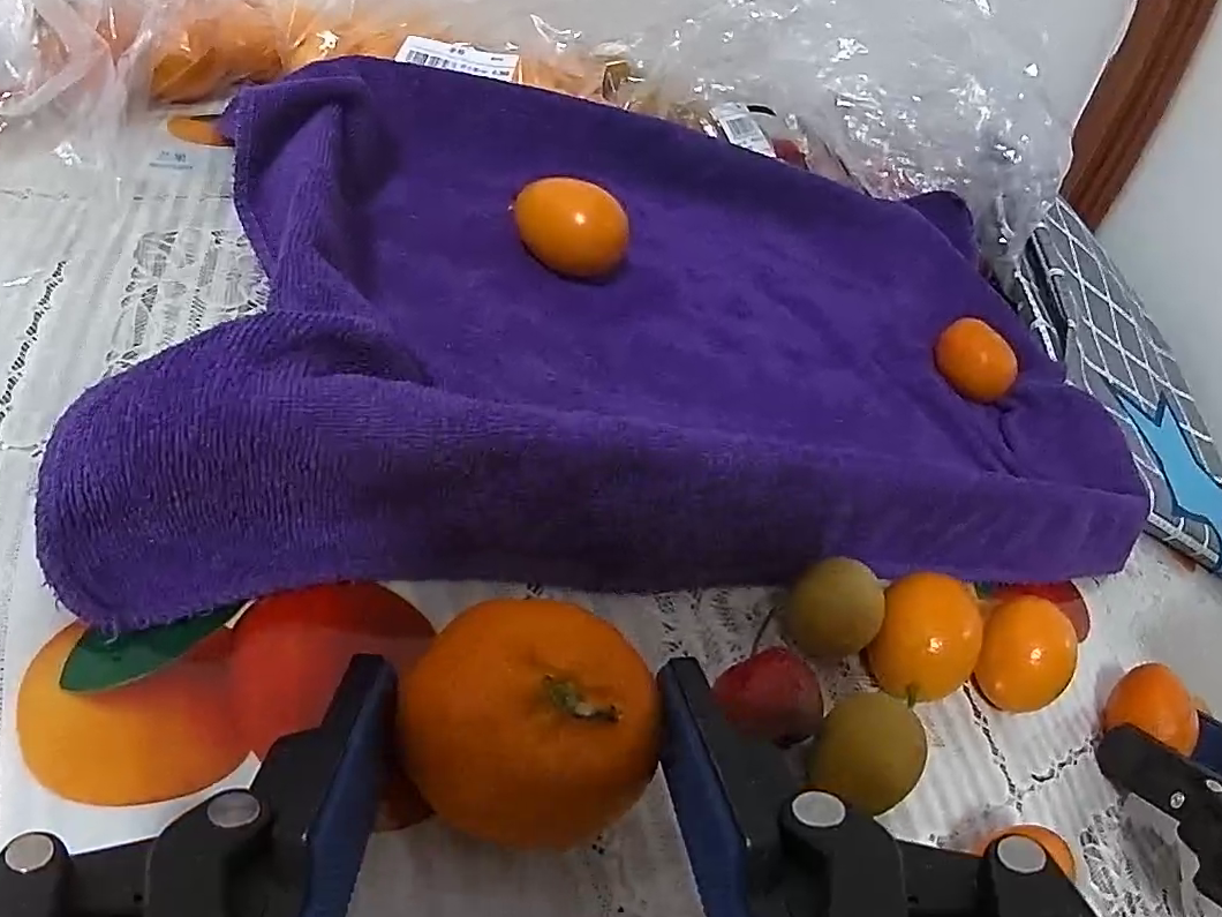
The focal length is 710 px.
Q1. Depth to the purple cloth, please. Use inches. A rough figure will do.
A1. 8 in

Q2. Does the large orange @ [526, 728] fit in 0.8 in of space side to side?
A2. no

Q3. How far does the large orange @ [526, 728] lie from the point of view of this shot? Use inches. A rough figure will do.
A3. 4 in

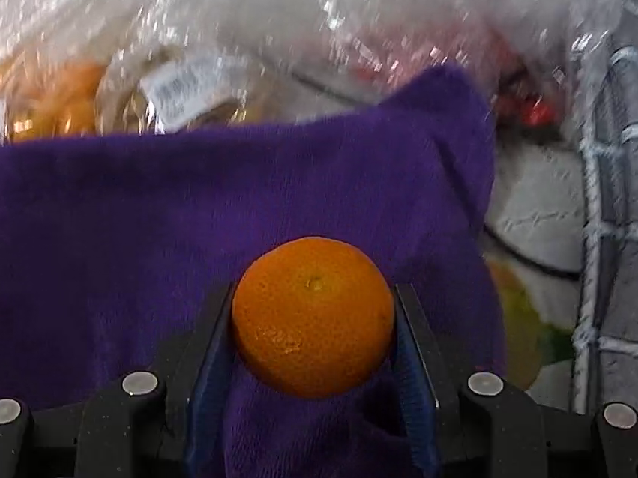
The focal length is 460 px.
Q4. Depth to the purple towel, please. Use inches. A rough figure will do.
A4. 8 in

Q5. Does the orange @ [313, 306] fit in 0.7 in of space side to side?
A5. no

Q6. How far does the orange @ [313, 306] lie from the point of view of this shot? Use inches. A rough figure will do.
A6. 4 in

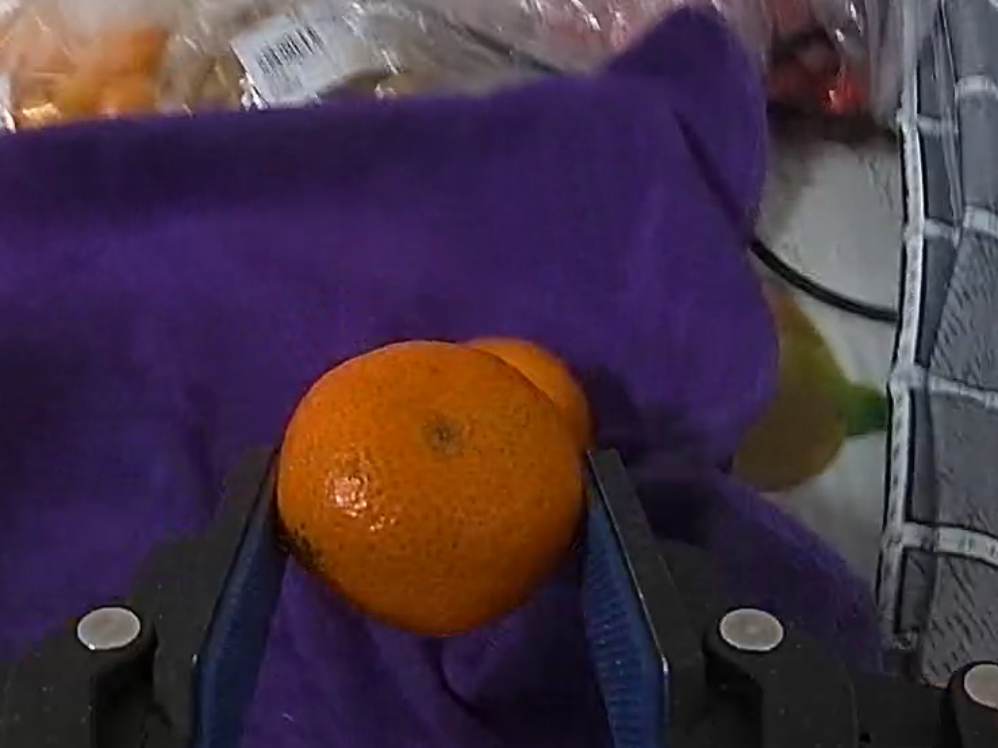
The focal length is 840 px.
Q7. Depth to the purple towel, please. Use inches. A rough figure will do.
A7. 10 in

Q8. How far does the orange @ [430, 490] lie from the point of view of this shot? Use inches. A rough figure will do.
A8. 4 in

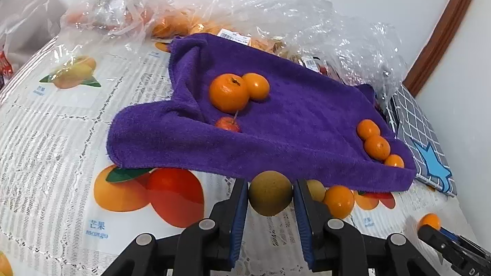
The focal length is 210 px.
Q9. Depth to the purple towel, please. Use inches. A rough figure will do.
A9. 10 in

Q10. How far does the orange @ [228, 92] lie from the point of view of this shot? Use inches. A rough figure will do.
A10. 8 in

